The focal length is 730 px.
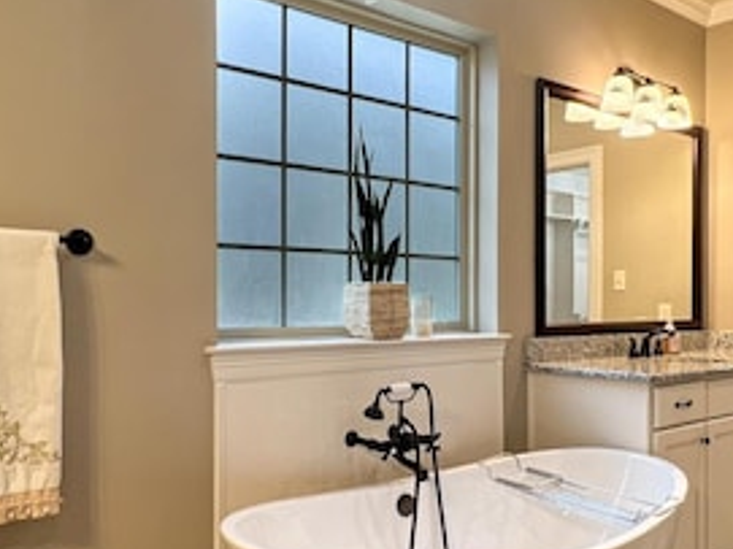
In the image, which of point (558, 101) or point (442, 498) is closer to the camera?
point (442, 498)

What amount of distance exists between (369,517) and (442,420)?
0.55 meters

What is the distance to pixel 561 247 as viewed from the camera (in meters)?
3.03

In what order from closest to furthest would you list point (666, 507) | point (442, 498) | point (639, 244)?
point (666, 507)
point (442, 498)
point (639, 244)

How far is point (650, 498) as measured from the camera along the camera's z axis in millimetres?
2166

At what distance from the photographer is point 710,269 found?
11.9 feet

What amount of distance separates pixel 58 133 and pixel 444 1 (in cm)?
145

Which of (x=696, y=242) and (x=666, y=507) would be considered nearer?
(x=666, y=507)

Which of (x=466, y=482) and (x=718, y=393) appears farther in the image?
(x=718, y=393)

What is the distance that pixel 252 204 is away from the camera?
2.36m

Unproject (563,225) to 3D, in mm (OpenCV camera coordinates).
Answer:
(825, -192, 3035)

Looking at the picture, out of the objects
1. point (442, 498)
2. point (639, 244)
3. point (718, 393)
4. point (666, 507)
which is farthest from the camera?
point (639, 244)

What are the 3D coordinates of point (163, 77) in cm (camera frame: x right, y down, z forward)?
(-54, -52, 202)

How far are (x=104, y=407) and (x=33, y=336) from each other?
27cm

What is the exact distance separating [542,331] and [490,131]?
2.66ft

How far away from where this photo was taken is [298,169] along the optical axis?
2.47m

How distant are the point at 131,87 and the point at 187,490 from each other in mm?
1085

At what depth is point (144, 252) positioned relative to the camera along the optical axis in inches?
77.3

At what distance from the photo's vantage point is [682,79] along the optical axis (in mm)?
3599

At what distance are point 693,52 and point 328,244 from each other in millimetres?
2315

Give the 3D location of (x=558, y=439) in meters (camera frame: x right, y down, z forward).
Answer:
(0.75, 0.64, 2.76)

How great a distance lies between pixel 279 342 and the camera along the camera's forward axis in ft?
7.40

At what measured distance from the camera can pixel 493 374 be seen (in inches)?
106
